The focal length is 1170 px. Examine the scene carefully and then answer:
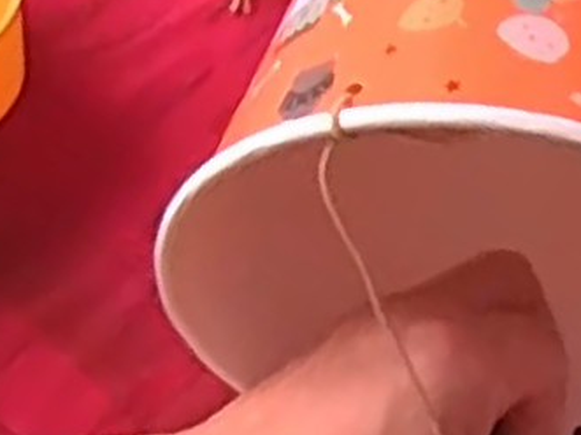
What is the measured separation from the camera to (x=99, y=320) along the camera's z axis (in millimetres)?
388

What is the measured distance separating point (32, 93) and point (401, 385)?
0.665 feet

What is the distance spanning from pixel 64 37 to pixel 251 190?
0.520 feet

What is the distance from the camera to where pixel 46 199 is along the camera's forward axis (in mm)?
411

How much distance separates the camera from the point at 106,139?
418 millimetres

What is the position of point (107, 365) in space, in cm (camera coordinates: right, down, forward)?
(-5.8, 4.7, 38.1)

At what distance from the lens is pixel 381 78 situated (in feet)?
0.833

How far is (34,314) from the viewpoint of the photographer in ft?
1.278

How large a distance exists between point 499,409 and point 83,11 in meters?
0.240

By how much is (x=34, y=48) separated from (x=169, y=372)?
139 millimetres

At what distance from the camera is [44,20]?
44.5 centimetres

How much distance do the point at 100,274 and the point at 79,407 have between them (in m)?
0.046

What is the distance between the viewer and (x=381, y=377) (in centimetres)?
29.2

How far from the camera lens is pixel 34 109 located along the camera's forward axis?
42.5 centimetres

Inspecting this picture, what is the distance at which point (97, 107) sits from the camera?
42.4 cm

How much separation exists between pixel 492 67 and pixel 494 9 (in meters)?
0.020

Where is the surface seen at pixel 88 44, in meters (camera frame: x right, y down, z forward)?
(-0.076, -0.065, 0.440)

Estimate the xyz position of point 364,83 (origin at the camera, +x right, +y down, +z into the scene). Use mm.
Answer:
(16, -29, 254)
